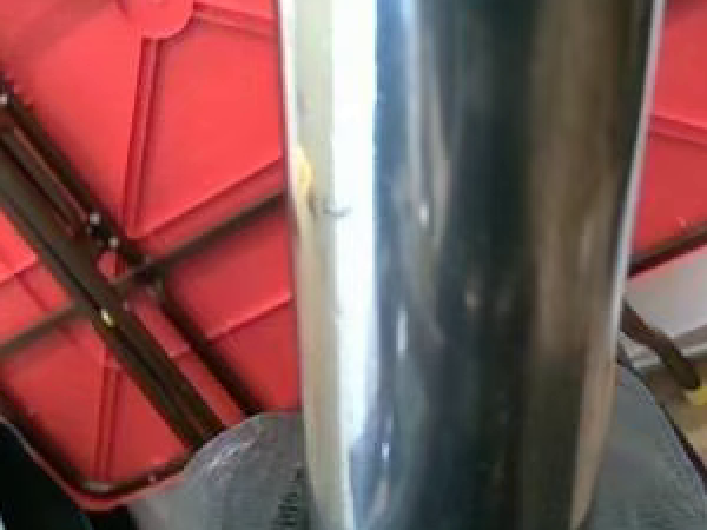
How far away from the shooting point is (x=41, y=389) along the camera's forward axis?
40.86 inches

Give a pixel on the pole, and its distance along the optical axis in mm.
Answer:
[470, 64], 55 mm

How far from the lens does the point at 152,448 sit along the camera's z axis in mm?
1055

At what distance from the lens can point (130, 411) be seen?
103.4cm

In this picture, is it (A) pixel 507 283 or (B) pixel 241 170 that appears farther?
(B) pixel 241 170

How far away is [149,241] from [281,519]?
882 millimetres

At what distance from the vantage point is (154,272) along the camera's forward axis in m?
0.937

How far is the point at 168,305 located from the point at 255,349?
0.325 ft

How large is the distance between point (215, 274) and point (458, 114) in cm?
89.2

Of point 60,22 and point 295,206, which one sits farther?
point 60,22

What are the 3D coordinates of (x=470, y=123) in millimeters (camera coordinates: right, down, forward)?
(7, -8, 56)

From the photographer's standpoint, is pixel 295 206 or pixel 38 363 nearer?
pixel 295 206

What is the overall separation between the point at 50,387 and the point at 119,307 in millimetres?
196

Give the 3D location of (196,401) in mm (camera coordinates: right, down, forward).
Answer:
(-156, 136, 947)

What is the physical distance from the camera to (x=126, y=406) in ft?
3.385

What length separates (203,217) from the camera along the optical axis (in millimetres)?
909

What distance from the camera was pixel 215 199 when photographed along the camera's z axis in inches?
35.40

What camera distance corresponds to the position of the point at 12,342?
100.9 cm
